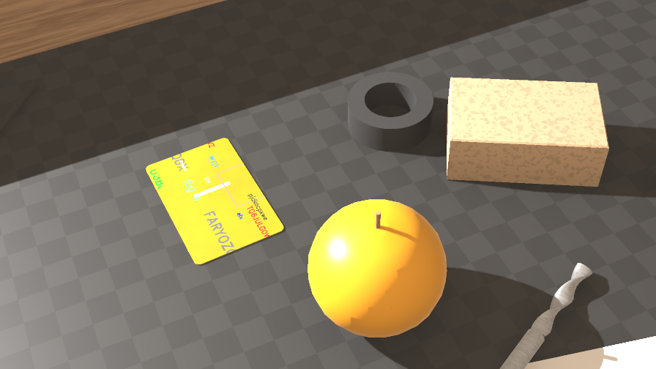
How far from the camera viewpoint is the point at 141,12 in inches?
27.00

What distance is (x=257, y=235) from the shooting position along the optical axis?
0.48 m

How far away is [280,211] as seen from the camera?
0.49 m

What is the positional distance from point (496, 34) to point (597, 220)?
174 millimetres

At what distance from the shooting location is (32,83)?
1.879 feet

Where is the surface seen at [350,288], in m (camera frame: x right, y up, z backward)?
(0.010, -0.048, -0.396)

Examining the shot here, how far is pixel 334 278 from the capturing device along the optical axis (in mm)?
400

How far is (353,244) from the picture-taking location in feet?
1.31

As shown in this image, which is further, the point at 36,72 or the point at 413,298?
the point at 36,72

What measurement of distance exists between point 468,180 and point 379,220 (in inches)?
4.95

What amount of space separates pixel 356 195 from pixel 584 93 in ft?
0.48

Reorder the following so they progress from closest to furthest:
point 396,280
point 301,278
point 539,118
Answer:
point 396,280
point 301,278
point 539,118

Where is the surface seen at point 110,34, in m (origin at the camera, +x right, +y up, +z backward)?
(-0.156, 0.108, -0.615)

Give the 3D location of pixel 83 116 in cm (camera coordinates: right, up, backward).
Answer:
(-15.8, 4.4, -55.6)

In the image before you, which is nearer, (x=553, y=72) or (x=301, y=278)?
(x=301, y=278)

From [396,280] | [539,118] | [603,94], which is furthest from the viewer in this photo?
[603,94]

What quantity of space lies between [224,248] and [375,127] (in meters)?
0.12

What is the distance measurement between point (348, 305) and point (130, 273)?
0.447ft

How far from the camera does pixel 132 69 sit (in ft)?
1.93

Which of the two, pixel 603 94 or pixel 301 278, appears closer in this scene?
pixel 301 278

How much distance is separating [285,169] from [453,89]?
0.11 metres

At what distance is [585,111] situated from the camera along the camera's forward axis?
0.50 metres

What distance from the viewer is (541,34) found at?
599mm
